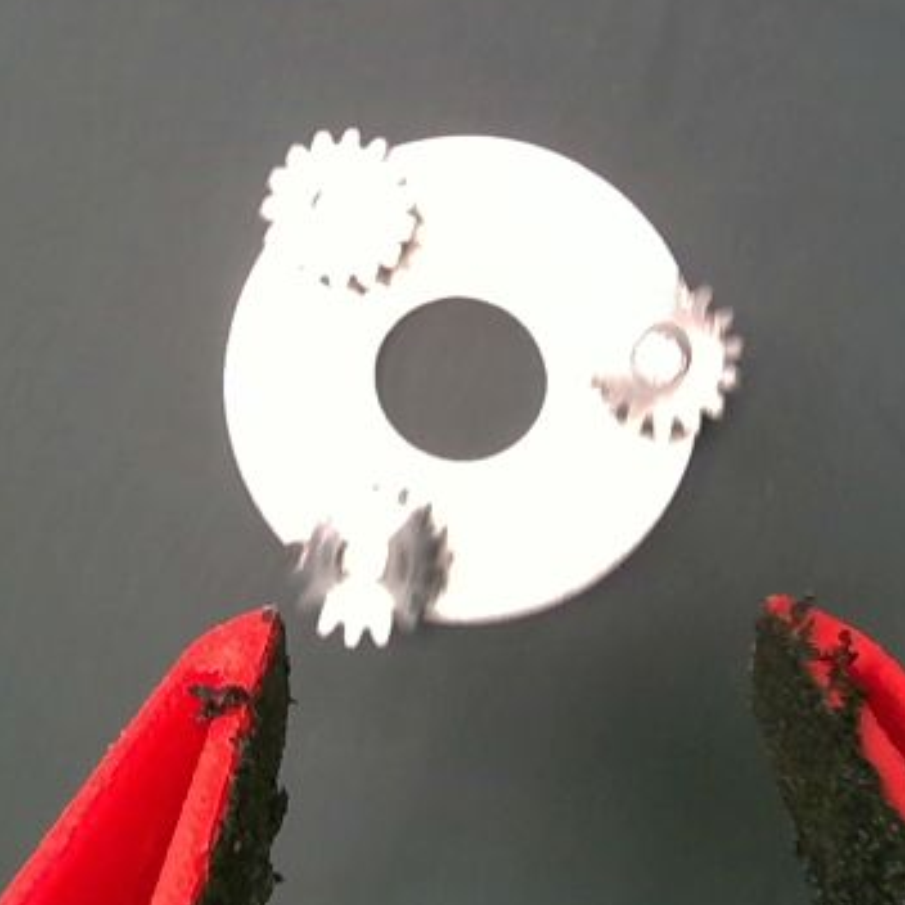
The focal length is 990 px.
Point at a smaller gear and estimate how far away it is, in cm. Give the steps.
Pixel: (371, 569)
Edges: (317, 606), (441, 528)
Size in the image = sqrt((441 - 317)^2 + (606 - 528)^2) = 146 px
Actual size: about 4.2 cm
Distance from the camera = focal length * actual size / size in the image = 990 * 4.2 / 146 = 28.5 cm
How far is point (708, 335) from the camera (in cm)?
26.7
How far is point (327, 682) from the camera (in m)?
0.294
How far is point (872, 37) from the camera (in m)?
0.289
